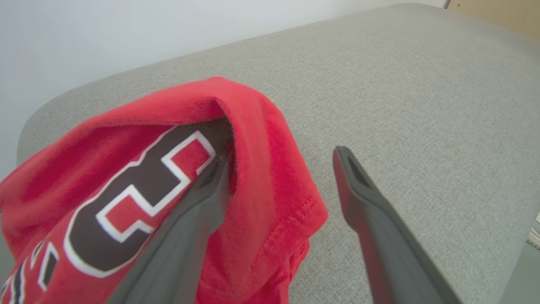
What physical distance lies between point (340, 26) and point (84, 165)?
504 mm

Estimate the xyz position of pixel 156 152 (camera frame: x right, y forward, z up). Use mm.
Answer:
(-44, 98, 0)

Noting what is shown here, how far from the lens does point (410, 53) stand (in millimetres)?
429

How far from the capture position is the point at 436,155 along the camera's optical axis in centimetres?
26.2

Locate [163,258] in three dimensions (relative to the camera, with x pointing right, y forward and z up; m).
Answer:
(-0.027, 0.063, -0.027)

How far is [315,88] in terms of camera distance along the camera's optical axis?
0.332 metres

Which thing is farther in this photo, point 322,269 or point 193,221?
point 322,269

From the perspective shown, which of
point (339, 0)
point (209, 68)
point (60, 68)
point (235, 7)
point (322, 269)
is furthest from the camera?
point (339, 0)

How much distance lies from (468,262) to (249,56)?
0.355 m

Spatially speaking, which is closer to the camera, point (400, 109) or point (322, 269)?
point (322, 269)

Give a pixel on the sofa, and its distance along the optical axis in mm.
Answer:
(428, 92), 344 mm

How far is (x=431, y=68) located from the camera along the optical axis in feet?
1.284

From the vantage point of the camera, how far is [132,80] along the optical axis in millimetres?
361

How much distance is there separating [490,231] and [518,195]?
0.211 feet

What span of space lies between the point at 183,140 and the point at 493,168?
1.025 feet

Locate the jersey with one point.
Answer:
[260, 131]

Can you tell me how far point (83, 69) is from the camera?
0.518m

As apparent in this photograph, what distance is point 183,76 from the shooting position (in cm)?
35.0

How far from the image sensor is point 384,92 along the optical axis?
335 mm
